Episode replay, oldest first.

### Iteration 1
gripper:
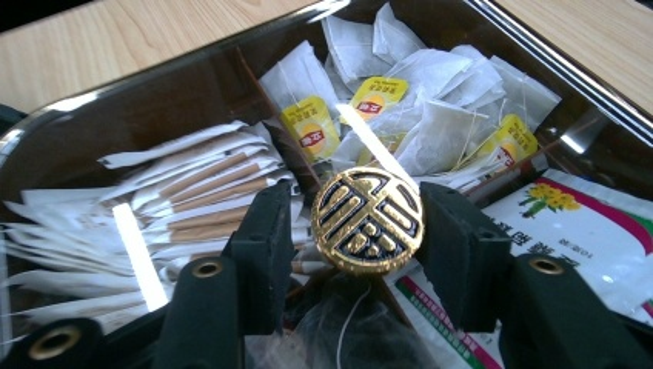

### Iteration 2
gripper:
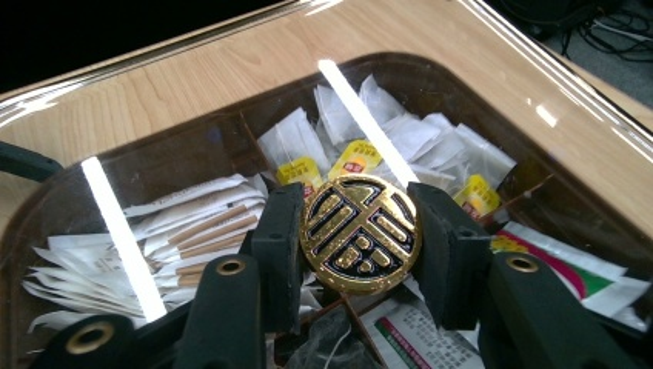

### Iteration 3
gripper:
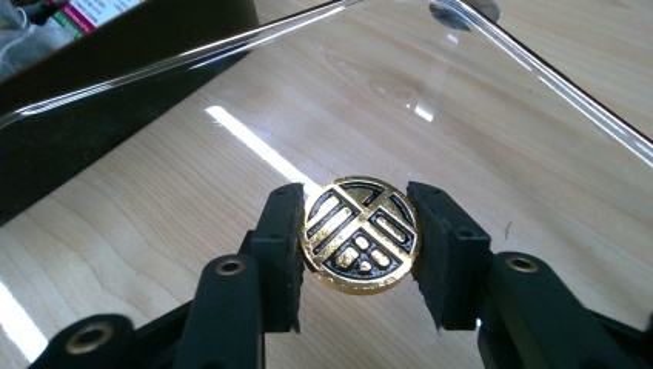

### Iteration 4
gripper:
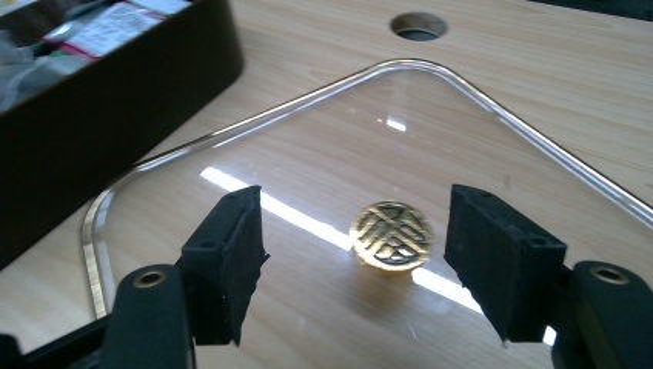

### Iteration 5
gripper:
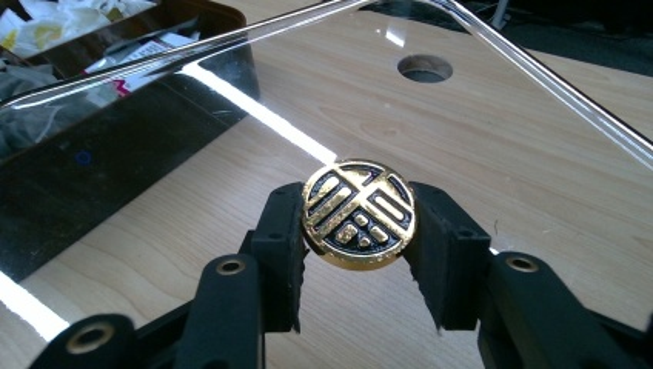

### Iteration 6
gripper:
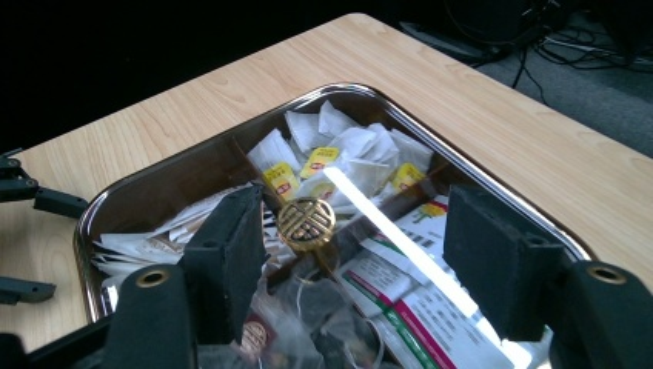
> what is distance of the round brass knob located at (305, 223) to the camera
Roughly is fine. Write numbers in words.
nineteen centimetres
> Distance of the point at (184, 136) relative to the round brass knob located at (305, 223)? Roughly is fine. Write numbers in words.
twenty-four centimetres
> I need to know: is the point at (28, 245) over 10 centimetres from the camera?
yes
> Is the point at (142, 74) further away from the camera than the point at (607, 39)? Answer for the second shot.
no
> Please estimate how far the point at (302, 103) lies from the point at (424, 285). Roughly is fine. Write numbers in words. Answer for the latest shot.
eighteen centimetres
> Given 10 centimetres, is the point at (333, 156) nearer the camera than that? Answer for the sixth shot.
no
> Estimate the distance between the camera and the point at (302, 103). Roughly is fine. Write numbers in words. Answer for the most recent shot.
thirty centimetres
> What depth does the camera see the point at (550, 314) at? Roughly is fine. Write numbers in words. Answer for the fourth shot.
seven centimetres
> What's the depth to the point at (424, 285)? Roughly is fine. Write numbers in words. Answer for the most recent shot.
nineteen centimetres
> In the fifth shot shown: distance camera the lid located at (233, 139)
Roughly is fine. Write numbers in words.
twenty-five centimetres
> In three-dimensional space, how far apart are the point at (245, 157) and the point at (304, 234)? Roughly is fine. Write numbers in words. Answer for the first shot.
seven centimetres
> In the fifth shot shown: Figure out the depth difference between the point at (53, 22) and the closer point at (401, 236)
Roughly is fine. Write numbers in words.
nineteen centimetres
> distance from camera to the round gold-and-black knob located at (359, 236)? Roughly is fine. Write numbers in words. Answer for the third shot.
nine centimetres
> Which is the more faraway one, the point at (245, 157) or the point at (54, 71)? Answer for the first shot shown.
the point at (54, 71)
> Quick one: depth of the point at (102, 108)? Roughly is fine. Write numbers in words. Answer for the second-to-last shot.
eighteen centimetres
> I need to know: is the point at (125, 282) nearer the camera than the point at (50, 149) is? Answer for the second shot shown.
yes
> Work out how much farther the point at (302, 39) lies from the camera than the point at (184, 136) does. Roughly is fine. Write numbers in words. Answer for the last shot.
twelve centimetres
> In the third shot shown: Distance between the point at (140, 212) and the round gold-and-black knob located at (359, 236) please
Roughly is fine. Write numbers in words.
fourteen centimetres
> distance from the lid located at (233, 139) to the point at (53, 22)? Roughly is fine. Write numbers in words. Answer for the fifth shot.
nineteen centimetres
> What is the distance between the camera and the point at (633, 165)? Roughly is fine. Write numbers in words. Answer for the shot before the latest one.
twenty-three centimetres
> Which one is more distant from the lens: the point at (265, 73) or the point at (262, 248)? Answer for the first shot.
the point at (265, 73)
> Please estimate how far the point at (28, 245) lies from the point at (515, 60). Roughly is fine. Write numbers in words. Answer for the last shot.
one hundred eighty-two centimetres
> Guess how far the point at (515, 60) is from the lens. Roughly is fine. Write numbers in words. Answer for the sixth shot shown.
one hundred fifty-six centimetres
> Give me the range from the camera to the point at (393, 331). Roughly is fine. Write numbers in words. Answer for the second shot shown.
sixteen centimetres
